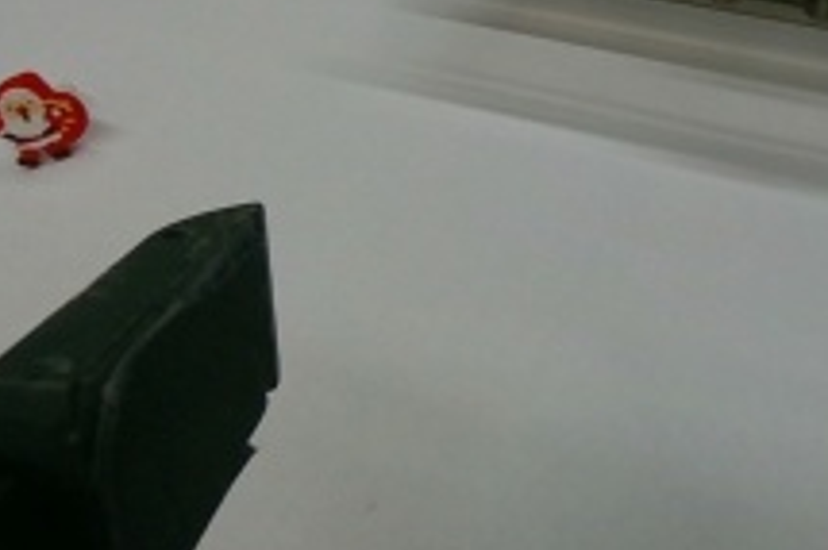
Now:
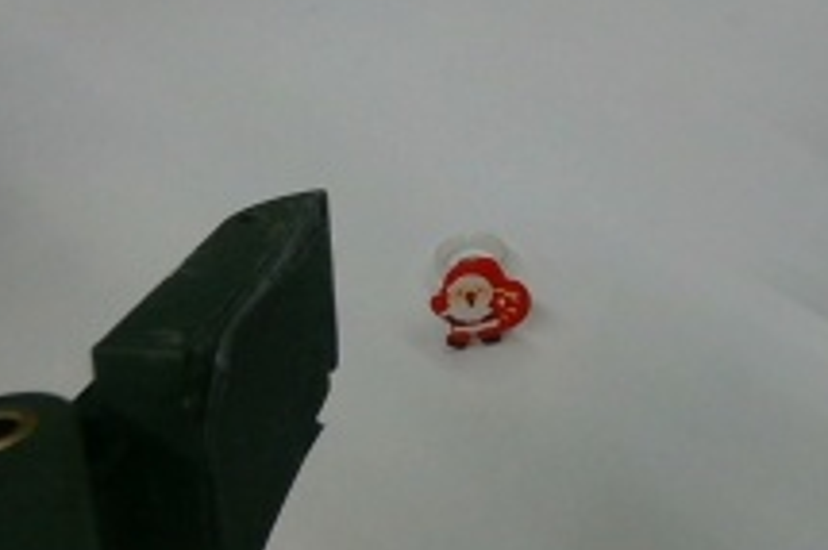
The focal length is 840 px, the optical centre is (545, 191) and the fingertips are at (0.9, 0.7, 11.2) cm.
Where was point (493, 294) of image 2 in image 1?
[44, 106]
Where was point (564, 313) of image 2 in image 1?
[132, 129]
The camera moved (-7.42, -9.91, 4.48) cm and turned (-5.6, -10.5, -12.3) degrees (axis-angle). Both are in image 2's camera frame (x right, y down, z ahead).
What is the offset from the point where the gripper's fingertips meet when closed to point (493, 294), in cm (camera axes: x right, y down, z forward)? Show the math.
In image 1: (44, 106)
Lens distortion: small
Corrected for the turn = (44, 106) rotated by (5.6, 10.5, 12.3) degrees = (261, -50)
Parallax in y = -50 − 294 = -344 px
Pixels from centre = -50 − 191 = -241 px
Depth = (focal length × move down − pixels from centre × move ahead) ÷ parallax = (840 × (-9.91) − (-241) × 4.48) ÷ (-344) = (-8324.4 − (-1079.68)) ÷ (-344) = -7244.72 ÷ (-344) = 21.1 cm
Right of the camera = (x − centre x) × depth ÷ focal length = (493 − 545) × 21.1 ÷ 840 = -1.3 cm
Down from the camera = (y − centre y) × depth ÷ focal length = (294 − 191) × 21.1 ÷ 840 = 2.6 cm
From the fingertips = (right, down, depth) − fingertips = (-1.3, 2.6, 21.1) − (0.9, 0.7, 11.2) = (-2.2, 1.9, 9.9) cm
Between the fingers? no
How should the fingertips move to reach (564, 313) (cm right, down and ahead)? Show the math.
In image 1: (132, 129)
Lens distortion: small
Corrected for the turn = (132, 129) rotated by (5.6, 10.5, 12.3) degrees = (333, -14)
Parallax in y = -14 − 313 = -327 px
Pixels from centre = -14 − 191 = -205 px
Depth = (focal length × move down − pixels from centre × move ahead) ÷ parallax = (840 × (-9.91) − (-205) × 4.48) ÷ (-327) = (-8324.4 − (-918.4)) ÷ (-327) = -7406 ÷ (-327) = 22.6 cm
Right of the camera = (x − centre x) × depth ÷ focal length = (564 − 545) × 22.6 ÷ 840 = 0.5 cm
Down from the camera = (y − centre y) × depth ÷ focal length = (313 − 191) × 22.6 ÷ 840 = 3.3 cm
From the fingertips = (right, down, depth) − fingertips = (0.5, 3.3, 22.6) − (0.9, 0.7, 11.2) = (-0.4, 2.6, 11.4) cm
Between the fingers? no
